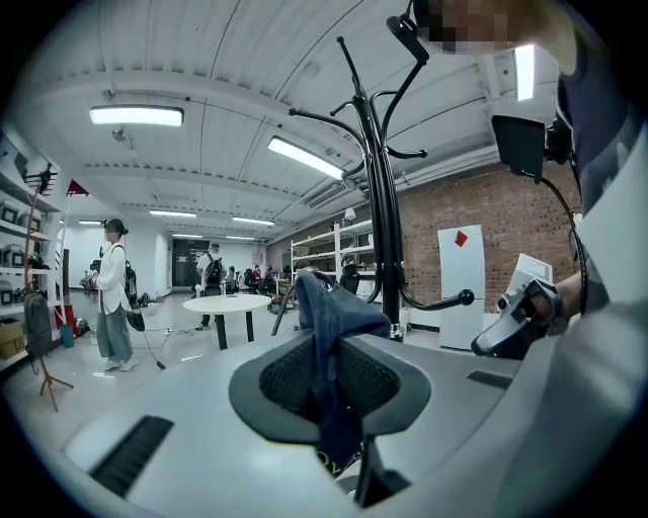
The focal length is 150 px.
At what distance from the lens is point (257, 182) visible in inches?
113.55

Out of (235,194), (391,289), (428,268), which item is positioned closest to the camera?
(391,289)

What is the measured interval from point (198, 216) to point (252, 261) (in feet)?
8.47

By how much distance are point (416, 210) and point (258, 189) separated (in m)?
3.17

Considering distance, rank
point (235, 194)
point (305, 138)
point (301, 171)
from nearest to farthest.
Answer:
point (305, 138) < point (301, 171) < point (235, 194)

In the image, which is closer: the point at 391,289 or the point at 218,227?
the point at 391,289

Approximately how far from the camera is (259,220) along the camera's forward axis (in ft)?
13.92

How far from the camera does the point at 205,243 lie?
17.497 ft

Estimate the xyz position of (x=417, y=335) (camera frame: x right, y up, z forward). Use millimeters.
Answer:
(1483, -1256, 2051)

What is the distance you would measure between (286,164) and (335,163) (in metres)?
0.86

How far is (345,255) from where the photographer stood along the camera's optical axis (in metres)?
3.21

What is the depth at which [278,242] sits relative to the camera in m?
5.67

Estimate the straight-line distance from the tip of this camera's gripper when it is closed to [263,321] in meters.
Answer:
3.47

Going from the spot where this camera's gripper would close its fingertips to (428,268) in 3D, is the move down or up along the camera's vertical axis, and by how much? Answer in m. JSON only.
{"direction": "down", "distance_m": 0.152}

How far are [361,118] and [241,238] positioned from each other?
5.93 metres

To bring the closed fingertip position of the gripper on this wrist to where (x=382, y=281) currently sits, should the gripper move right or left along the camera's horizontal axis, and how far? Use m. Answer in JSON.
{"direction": "right", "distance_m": 0.100}

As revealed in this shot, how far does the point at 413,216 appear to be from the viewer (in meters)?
2.46

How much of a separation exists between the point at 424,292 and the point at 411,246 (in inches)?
33.21

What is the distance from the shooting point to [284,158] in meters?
2.23

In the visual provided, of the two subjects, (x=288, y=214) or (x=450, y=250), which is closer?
(x=450, y=250)

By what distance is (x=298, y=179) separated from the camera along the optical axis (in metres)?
2.89

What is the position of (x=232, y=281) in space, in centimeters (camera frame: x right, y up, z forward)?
(-312.1, -86.9, 474.1)

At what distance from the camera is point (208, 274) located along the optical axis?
2448 millimetres

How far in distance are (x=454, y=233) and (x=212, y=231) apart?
6489mm

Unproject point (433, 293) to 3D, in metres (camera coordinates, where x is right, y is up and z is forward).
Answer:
(1.809, -0.621, 2.176)

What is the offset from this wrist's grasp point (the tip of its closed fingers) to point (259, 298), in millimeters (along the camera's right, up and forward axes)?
(-794, -470, 1649)

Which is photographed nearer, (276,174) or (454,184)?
(454,184)
